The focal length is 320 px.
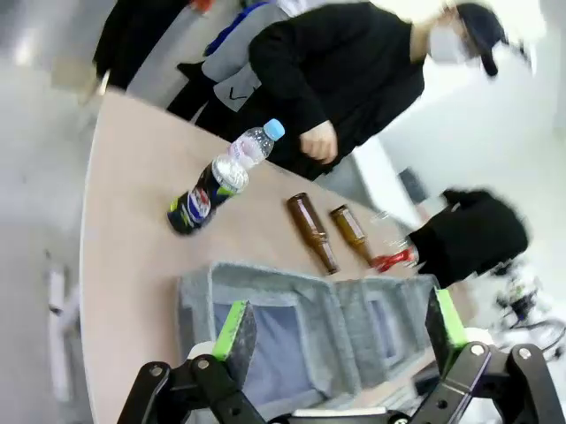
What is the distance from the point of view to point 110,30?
3.584 feet

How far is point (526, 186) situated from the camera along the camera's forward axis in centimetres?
267.7

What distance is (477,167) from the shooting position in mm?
2773

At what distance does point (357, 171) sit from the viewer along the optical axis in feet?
4.576

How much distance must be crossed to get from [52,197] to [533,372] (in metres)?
1.408

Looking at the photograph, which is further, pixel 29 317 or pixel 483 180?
pixel 483 180

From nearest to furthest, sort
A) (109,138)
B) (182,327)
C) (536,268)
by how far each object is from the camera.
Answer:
(182,327) < (109,138) < (536,268)

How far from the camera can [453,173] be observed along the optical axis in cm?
277.7

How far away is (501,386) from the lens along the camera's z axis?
0.075 metres

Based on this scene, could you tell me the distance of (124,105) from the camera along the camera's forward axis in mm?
485

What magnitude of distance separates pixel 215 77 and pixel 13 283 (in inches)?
45.37

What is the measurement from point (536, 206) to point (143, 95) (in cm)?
360.9

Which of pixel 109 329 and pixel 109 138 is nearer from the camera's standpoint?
pixel 109 329

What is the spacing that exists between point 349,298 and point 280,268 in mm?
146

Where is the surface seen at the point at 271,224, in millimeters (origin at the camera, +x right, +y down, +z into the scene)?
(-25, 16, 654)

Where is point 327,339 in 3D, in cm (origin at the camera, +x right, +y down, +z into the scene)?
(8.0, 22.1, 54.4)

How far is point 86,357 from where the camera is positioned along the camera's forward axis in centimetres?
28.1

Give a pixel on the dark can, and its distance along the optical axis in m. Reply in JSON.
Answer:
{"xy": [193, 206], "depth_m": 0.425}
